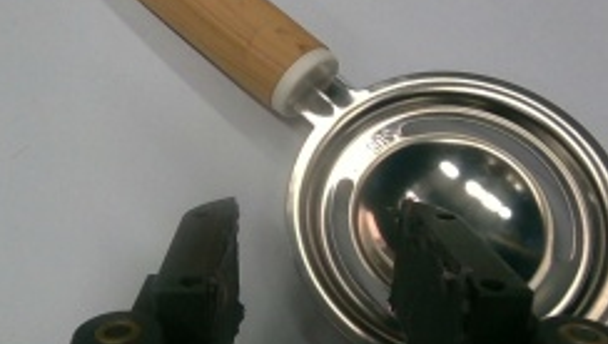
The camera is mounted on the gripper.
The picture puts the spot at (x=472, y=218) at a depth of 11.9 cm.
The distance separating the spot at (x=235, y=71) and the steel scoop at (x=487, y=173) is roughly 6.5 cm.
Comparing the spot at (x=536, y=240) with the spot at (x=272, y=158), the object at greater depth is the spot at (x=272, y=158).
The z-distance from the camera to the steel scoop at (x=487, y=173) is 12.7 cm.
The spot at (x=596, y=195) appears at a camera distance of 12.5 cm.
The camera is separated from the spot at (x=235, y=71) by 13.8 cm.
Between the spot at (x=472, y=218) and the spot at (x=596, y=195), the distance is 3.0 cm.
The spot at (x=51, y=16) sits 16.4 cm from the camera.
